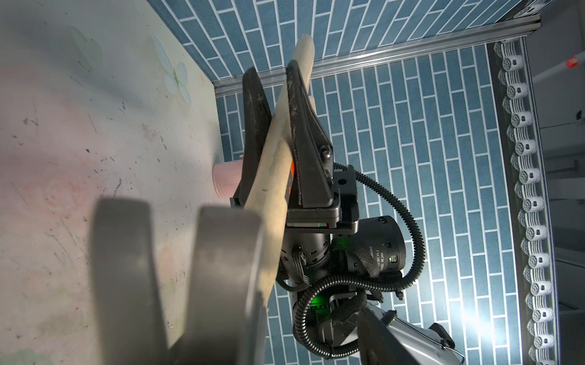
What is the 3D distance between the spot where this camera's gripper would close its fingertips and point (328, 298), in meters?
0.134

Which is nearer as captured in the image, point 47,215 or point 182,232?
point 47,215

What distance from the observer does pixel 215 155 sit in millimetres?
539

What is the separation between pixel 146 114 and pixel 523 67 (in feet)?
3.175

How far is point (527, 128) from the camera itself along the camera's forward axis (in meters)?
0.602

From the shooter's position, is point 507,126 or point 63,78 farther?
point 507,126

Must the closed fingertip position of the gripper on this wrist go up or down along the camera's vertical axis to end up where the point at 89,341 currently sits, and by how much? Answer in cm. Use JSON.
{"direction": "down", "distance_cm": 7.3}

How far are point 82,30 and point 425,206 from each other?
2.584ft

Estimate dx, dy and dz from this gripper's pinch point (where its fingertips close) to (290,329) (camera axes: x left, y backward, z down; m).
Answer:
(-0.015, -0.561, 0.352)

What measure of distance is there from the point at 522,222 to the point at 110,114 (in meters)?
1.007

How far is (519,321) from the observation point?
0.633m

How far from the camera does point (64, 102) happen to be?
0.624 feet

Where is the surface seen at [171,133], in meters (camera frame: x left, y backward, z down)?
(0.197, -0.353, -0.101)

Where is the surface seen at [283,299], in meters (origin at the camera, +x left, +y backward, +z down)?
(0.007, -0.650, 0.309)

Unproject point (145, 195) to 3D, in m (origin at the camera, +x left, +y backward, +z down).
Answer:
(0.188, -0.274, 0.000)

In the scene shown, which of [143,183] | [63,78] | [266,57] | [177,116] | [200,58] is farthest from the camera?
[266,57]

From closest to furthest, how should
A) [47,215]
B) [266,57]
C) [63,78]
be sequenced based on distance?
[47,215] < [63,78] < [266,57]

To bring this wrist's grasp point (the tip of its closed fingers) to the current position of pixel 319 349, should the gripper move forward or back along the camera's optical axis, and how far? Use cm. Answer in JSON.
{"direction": "forward", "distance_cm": 10.7}

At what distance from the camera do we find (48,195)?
16.9 centimetres

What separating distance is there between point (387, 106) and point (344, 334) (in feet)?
2.035

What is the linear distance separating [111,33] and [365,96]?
59.6 cm

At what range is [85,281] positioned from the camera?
18.8 centimetres

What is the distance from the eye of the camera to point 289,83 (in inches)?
3.80

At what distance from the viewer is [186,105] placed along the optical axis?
41.9cm

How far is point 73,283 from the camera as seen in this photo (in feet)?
0.586

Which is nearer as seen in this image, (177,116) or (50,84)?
(50,84)

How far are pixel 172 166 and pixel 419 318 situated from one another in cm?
78.9
